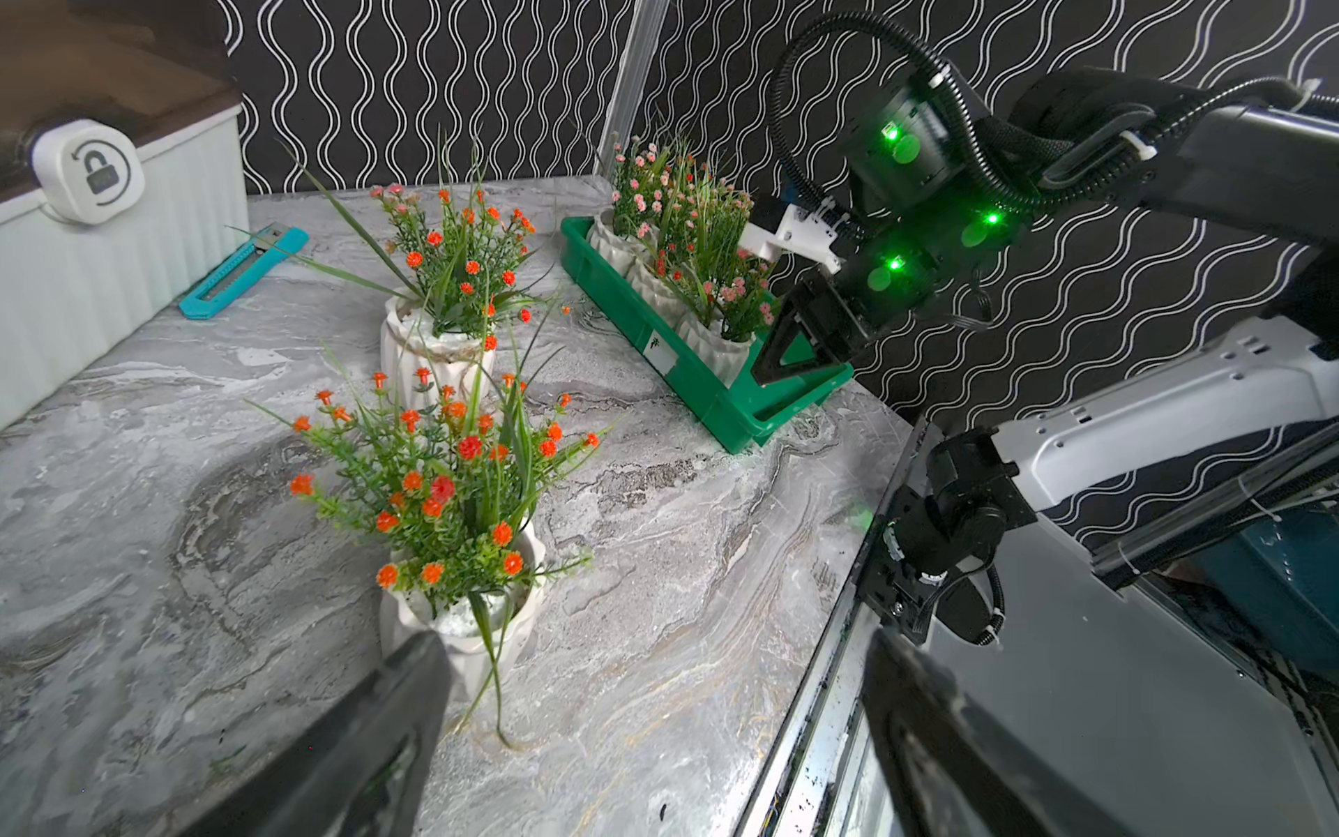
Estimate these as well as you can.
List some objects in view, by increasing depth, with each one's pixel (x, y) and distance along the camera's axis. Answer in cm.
1. orange flower potted plant: [454, 488], 18.0 cm
2. orange flower potted plant: [459, 278], 35.3 cm
3. teal utility knife: [269, 247], 45.4 cm
4. green plastic tray: [744, 413], 50.3 cm
5. pink flower potted plant: [724, 342], 53.0 cm
6. pink flower potted plant: [624, 234], 61.4 cm

